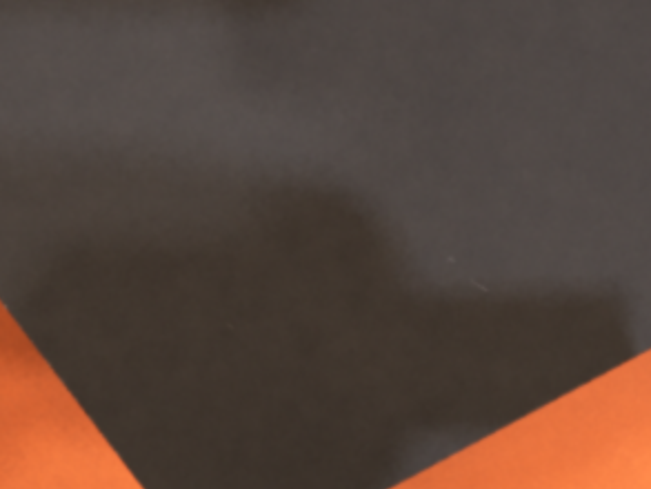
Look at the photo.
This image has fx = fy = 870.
Query: How much more distant than the point at [645, 343] is the point at [3, 421]?
(1) 3.4 centimetres
(2) 1.9 centimetres
(3) 5.9 centimetres
Result: 3
Query: The point at [98, 107] — depth?
(1) 27.2 centimetres
(2) 6.4 centimetres
(3) 13.2 centimetres
Result: 3
Query: What's the z-distance of the point at [274, 332] from the camera?
(1) 13.8 centimetres
(2) 2.0 centimetres
(3) 7.2 centimetres
(4) 3.8 centimetres
Result: 1
Query: Which of the point at [125, 425] and the point at [632, 45] is at the greater distance from the camera?
(1) the point at [632, 45]
(2) the point at [125, 425]
Result: 2
Query: is the box near [354, 114] further away than 5.8 centimetres from cam
(1) No
(2) Yes
Result: 2
Query: Tell me the distance from the camera to the point at [267, 292].
(1) 28.2 centimetres
(2) 6.6 centimetres
(3) 13.6 centimetres
(4) 3.2 centimetres
Result: 3
Query: How far would I have to move to get from the box near [354, 114] to the point at [125, 425] in a straight line?
(1) 3.5 centimetres
(2) 6.2 centimetres
(3) 11.0 centimetres
(4) 19.5 centimetres
Result: 2
